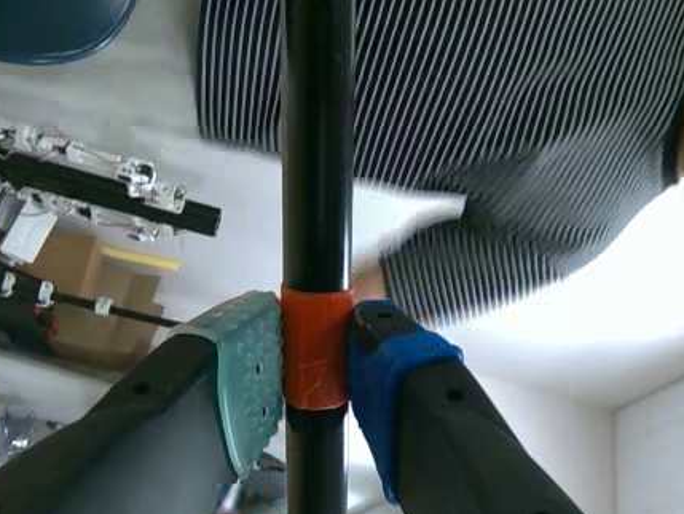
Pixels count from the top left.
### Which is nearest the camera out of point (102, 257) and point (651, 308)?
point (651, 308)

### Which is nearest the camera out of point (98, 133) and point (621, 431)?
point (98, 133)

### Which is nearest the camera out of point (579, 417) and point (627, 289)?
point (627, 289)

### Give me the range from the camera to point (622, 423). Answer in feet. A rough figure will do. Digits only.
8

